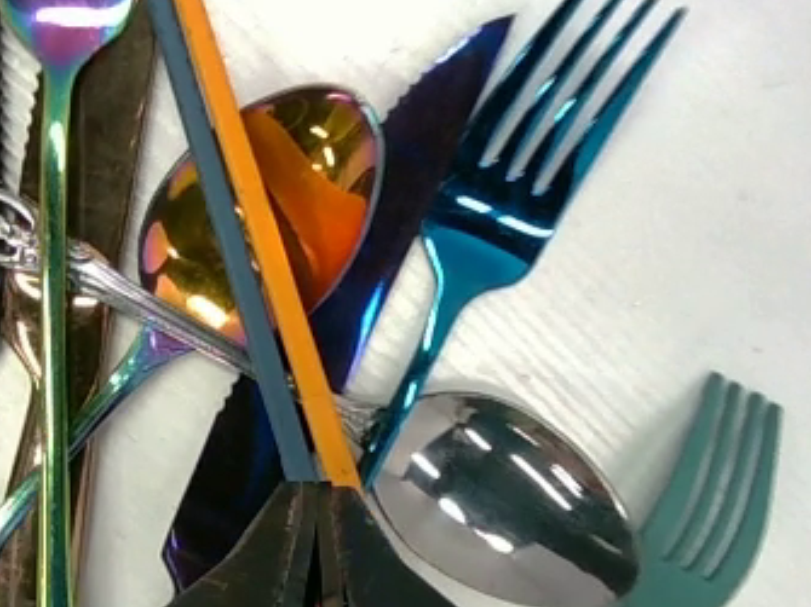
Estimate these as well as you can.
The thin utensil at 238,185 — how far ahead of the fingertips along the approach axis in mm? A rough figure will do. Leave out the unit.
47
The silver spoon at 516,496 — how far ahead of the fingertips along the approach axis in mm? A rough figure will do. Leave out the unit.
14
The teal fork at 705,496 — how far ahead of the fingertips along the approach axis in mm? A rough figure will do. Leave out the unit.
22
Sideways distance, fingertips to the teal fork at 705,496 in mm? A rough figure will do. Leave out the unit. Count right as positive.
77
